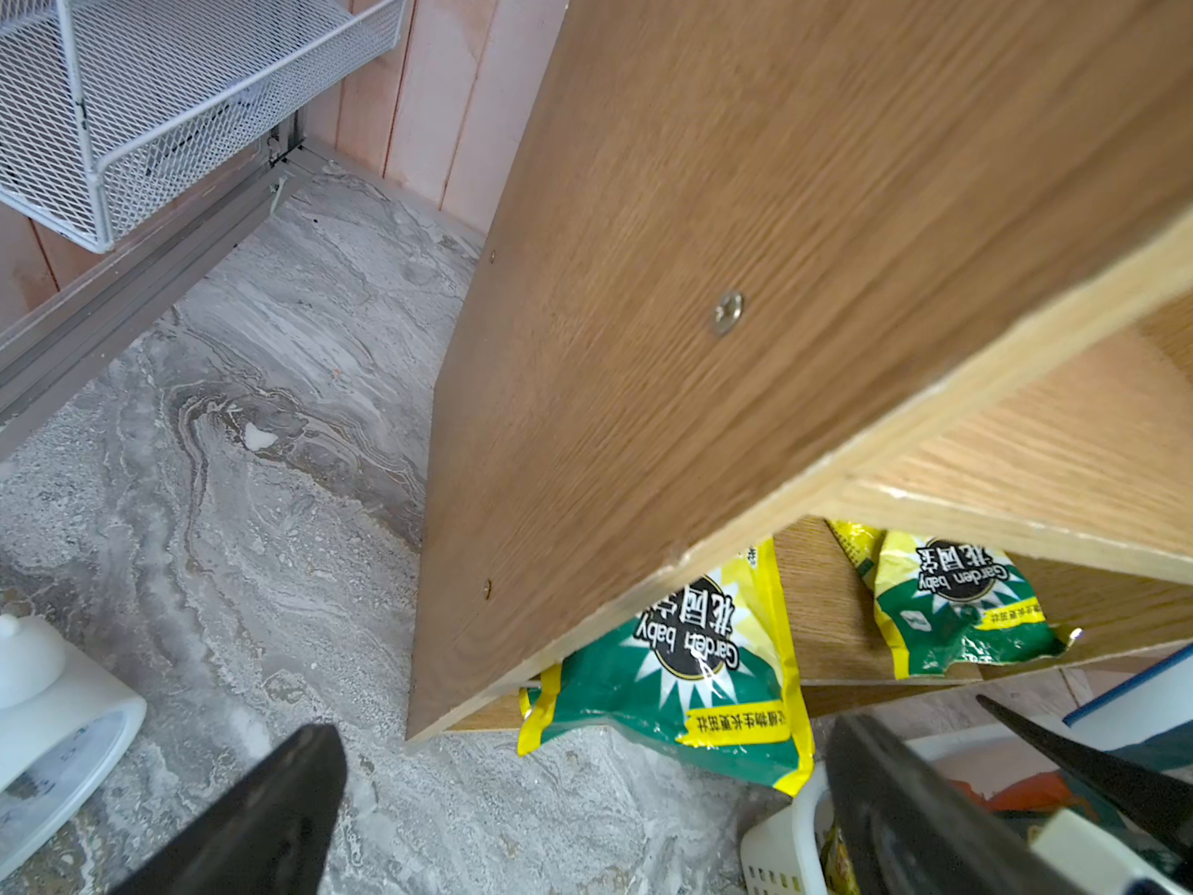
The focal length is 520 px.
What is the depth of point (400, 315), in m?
0.469
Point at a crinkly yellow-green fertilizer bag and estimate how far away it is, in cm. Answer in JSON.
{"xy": [688, 677], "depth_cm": 19.2}
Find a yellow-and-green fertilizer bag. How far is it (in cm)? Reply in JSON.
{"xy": [956, 597], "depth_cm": 27.1}
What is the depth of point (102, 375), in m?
0.337
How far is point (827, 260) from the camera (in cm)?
8.4
